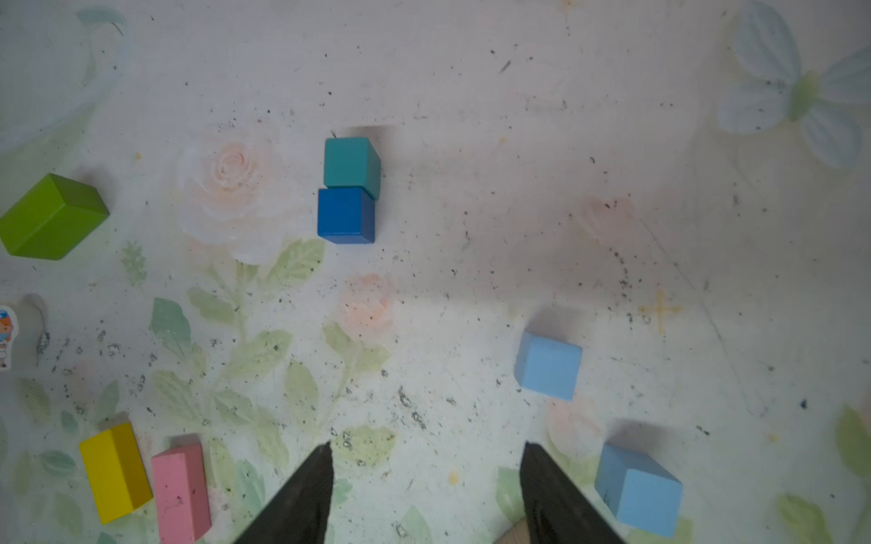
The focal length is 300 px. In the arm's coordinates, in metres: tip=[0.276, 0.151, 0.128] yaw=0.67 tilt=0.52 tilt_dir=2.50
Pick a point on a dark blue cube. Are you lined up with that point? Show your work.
Dark blue cube: at (345, 216)
Going straight down, the gripper lands at: (450, 369)
Error right in the image ≈ -0.064 m
Error up in the image ≈ 0.097 m
Image right, in the arm's axes = (cos(yaw), sin(yaw)) = (cos(0.67), sin(0.67)) = (0.784, 0.621)
Image up, in the arm's axes = (-sin(yaw), cos(yaw)) = (-0.621, 0.784)
Move = error right * image right + error up * image up = -0.064 * (0.784, 0.621) + 0.097 * (-0.621, 0.784) = (-0.110, 0.036) m
Goal = tip + move = (0.276, 0.151) + (-0.110, 0.036) = (0.166, 0.187) m
Length of the move = sqrt((-0.110)^2 + 0.036^2) = 0.116 m
Lined up (within 0.02 m)? 0.116 >= 0.02, so no
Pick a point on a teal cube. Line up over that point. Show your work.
Teal cube: at (350, 162)
Going straight down, the gripper lands at: (450, 369)
Error right in the image ≈ -0.061 m
Error up in the image ≈ 0.130 m
Image right, in the arm's axes = (cos(yaw), sin(yaw)) = (cos(0.67), sin(0.67)) = (0.784, 0.621)
Image up, in the arm's axes = (-sin(yaw), cos(yaw)) = (-0.621, 0.784)
Move = error right * image right + error up * image up = -0.061 * (0.784, 0.621) + 0.130 * (-0.621, 0.784) = (-0.129, 0.064) m
Goal = tip + move = (0.276, 0.151) + (-0.129, 0.064) = (0.147, 0.215) m
Length of the move = sqrt((-0.129)^2 + 0.064^2) = 0.144 m
Lined up before moving (within 0.02 m)? 0.144 >= 0.02, so no
